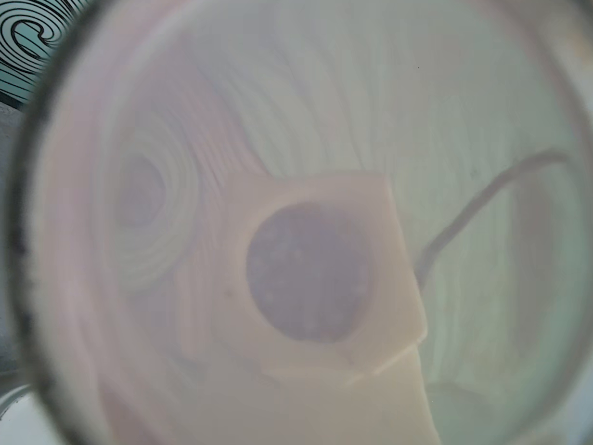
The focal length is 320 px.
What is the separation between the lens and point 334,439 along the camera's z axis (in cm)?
7.7

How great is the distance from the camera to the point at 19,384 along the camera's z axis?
1.077ft

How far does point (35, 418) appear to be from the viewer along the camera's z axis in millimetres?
258

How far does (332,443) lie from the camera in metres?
0.07

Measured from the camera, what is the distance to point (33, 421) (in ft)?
0.84
